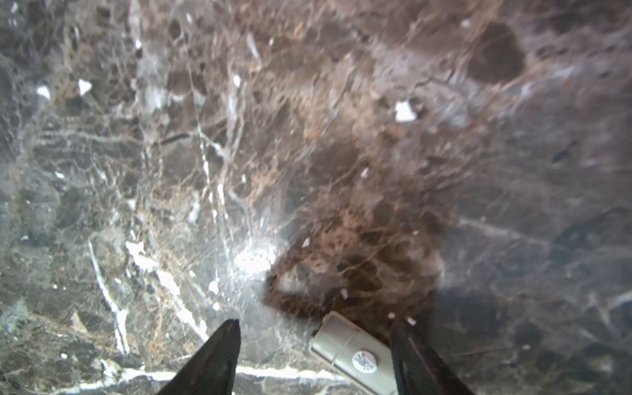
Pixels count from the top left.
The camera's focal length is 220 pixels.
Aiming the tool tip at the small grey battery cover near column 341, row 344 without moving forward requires 14 millimetres right and 10 millimetres down.
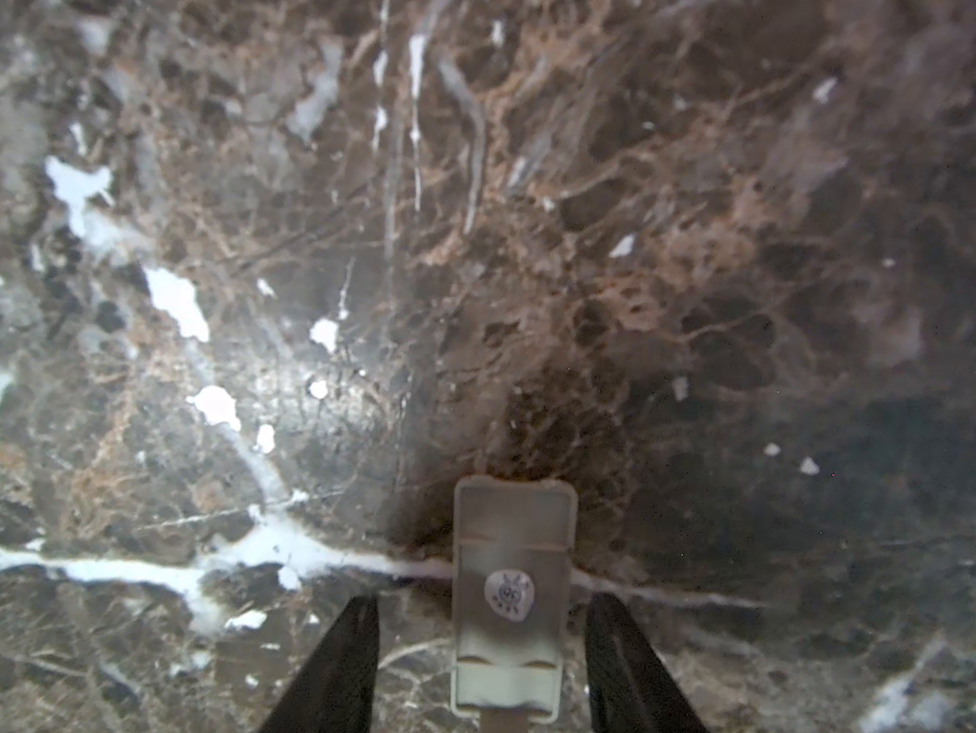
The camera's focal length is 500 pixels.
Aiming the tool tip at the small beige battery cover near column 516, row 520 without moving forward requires 8 millimetres right and 15 millimetres up.
